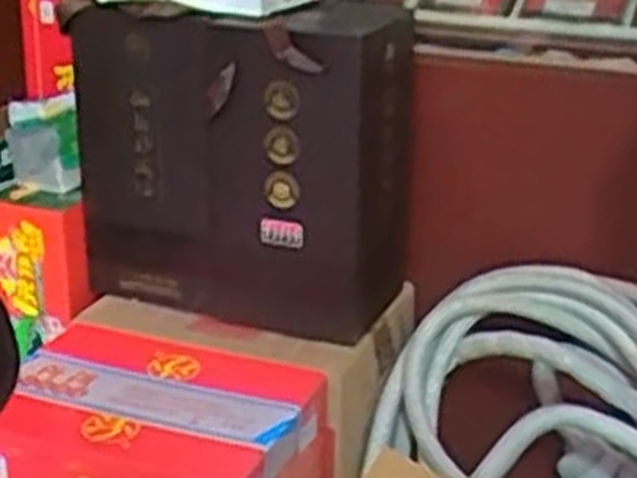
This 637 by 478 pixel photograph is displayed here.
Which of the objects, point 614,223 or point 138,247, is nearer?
point 614,223

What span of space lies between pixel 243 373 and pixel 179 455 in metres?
0.163

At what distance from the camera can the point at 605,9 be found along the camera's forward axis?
1.163 meters

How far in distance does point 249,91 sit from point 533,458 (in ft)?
1.921

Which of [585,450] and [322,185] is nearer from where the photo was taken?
[322,185]

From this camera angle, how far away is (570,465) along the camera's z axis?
1328 millimetres

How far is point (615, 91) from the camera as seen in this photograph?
1.069 m

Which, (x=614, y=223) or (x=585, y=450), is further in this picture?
(x=585, y=450)

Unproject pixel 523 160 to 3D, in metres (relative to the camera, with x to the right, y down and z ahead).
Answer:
(0.229, -0.088, 1.251)

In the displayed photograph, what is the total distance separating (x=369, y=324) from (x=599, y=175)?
30.7 centimetres

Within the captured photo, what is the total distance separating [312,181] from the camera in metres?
1.145

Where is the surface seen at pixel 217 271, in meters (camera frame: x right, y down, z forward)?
(-0.116, 0.038, 1.273)

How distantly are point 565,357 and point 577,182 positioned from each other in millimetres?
184

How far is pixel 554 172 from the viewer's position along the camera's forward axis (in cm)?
121.0

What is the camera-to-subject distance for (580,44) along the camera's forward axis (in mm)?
1145

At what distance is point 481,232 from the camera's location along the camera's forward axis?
135.4cm

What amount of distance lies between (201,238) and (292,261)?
0.120 m

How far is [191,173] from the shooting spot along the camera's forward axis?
1240 mm

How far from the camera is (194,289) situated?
128.5cm

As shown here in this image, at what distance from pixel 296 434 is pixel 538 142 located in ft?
1.344

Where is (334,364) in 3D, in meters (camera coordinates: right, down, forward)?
(0.018, 0.138, 1.227)
